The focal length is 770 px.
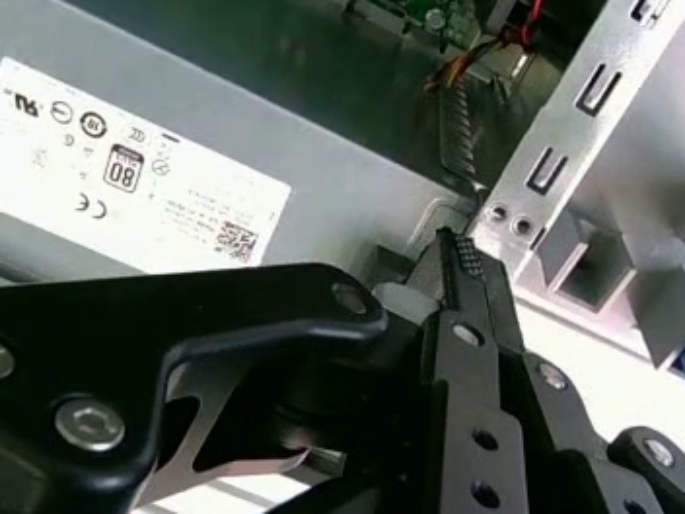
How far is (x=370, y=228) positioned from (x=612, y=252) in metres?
0.181

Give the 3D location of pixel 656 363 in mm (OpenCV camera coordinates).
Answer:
(149, 50, 353)

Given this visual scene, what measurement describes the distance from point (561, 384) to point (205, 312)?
58 millimetres

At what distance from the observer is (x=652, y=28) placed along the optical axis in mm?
166

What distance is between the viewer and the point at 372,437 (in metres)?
0.111

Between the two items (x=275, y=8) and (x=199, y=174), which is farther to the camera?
(x=275, y=8)

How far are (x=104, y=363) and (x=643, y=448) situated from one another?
0.076 meters

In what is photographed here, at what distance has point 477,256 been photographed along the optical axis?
0.511 feet

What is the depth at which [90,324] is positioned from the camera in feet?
0.289

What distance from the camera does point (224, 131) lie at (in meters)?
0.203

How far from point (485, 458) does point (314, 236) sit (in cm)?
13.2

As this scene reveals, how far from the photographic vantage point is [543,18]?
0.182m

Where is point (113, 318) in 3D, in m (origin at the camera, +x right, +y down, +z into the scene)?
(-0.026, 0.007, 0.091)

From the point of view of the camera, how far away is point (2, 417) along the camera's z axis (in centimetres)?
7.1

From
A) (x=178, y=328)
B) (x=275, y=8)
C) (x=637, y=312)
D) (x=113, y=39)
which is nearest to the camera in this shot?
(x=178, y=328)

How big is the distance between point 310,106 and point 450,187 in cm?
4.3

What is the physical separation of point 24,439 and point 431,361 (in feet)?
0.189

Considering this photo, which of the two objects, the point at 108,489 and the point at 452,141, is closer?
the point at 108,489

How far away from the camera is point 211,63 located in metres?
0.202

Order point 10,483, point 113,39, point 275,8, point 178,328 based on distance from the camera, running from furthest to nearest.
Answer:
point 275,8
point 113,39
point 178,328
point 10,483

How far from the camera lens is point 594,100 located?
0.573ft

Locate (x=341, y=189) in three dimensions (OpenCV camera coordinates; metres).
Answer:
(0.000, -0.017, 0.207)

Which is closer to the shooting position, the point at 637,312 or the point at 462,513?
the point at 462,513
